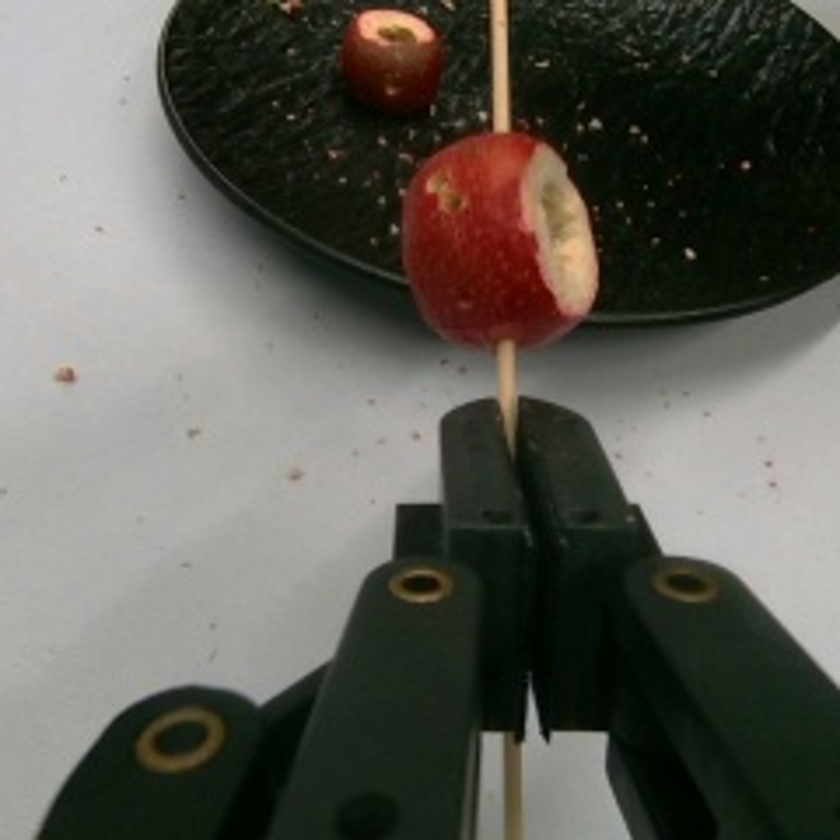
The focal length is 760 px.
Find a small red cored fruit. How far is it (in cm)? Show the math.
Location: (495, 225)
Endpoints: (500, 134), (500, 341)
Size in the image = 341 - 134 = 207 px
True size ≈ 2.3 cm
Depth = focal length × true size / size in the image = 760 × 2.3 / 207 = 8.4 cm
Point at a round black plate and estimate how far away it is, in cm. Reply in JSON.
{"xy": [705, 106], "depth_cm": 23.4}
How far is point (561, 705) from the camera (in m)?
0.079
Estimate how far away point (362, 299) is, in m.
0.187
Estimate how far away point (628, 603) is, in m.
0.069
